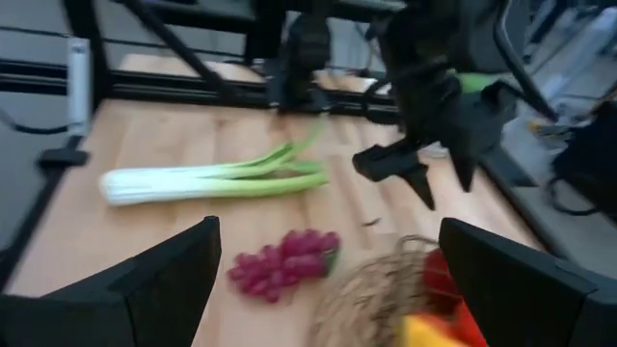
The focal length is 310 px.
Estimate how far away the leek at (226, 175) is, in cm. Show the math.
Physical size ≈ 26.9 cm
Edges: (108, 202), (299, 160)
Size in pixels = √((299 − 108)² + (202 − 160)²) = 196 px
Distance = focal length × physical size ÷ size in pixels = 310 × 26.9 ÷ 196 = 42.5 cm
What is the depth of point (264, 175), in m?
0.482
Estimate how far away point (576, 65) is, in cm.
272.4
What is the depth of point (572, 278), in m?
0.065
